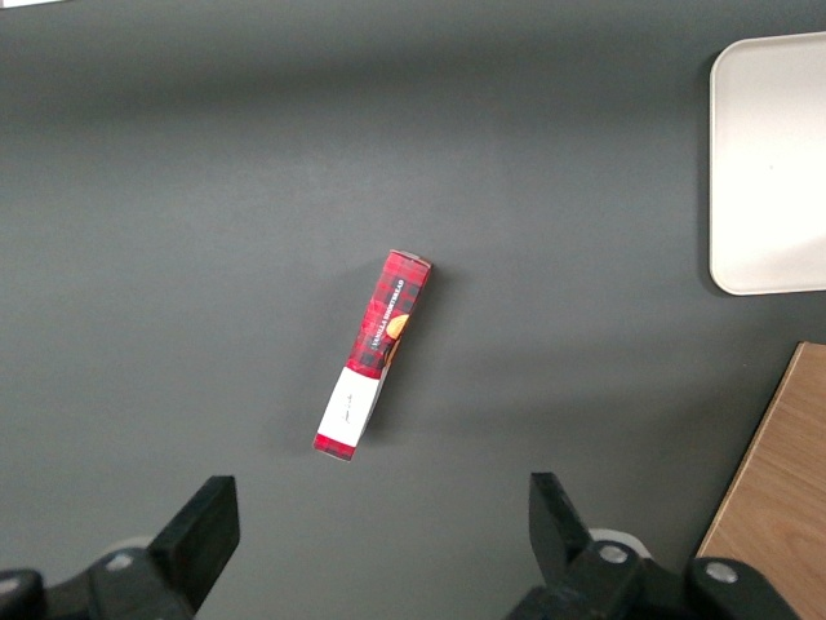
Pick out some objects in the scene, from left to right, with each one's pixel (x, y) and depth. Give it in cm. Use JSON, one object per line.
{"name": "red plaid box", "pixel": [403, 277], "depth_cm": 47.4}
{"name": "white tray", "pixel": [768, 102], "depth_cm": 52.0}
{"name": "brown wooden board", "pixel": [771, 517], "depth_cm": 51.0}

